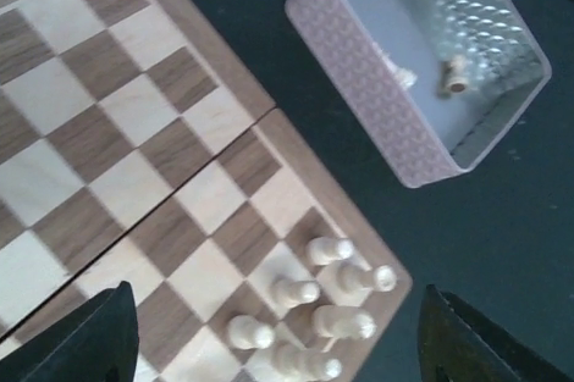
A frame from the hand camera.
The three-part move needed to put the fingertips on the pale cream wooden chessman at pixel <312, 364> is 14 millimeters to the right, 113 millimeters down and 85 millimeters forward.
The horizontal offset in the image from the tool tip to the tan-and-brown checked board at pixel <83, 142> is 95 millimeters to the left.
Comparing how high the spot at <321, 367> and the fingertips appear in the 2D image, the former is lower.
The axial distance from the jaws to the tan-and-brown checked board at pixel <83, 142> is 135 millimeters.
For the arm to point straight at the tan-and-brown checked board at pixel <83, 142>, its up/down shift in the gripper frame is 24 millimeters down.
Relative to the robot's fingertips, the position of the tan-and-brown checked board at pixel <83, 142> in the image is higher.
